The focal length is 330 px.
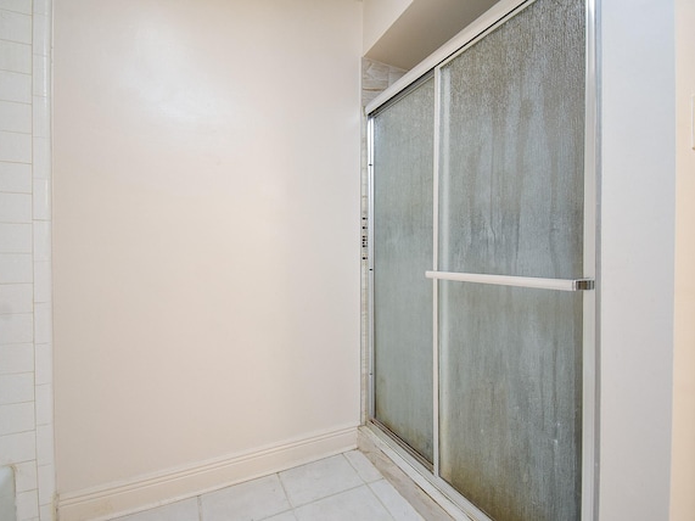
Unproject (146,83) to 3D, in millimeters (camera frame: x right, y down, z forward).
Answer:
(-849, -750, 1405)

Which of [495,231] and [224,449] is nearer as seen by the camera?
[495,231]

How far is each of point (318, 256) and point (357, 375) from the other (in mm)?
718

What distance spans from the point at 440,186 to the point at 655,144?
27.8 inches

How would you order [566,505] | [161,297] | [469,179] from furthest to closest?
1. [161,297]
2. [469,179]
3. [566,505]

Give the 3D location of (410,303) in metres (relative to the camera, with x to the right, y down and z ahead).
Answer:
(0.31, 0.21, 1.58)

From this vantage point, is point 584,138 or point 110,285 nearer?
point 584,138

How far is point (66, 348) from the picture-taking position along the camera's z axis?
1.30 meters

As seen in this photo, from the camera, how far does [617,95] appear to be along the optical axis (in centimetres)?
77

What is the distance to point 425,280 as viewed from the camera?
1.48 m

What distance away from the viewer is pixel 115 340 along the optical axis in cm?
137

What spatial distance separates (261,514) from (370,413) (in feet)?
2.36

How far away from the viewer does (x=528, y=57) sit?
3.30 ft

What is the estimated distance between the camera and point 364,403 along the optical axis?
6.15 ft

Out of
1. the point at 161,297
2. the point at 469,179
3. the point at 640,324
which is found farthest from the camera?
the point at 161,297

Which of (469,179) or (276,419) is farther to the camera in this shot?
(276,419)

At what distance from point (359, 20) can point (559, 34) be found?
1264 millimetres

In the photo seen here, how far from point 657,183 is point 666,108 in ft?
0.52

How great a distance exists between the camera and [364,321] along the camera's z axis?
1.87 metres

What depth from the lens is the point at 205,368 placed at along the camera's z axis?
4.98 feet

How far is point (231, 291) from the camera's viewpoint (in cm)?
156

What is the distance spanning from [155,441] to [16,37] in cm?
163

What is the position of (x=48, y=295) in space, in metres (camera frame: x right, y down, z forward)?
(-1.11, 0.13, 1.24)
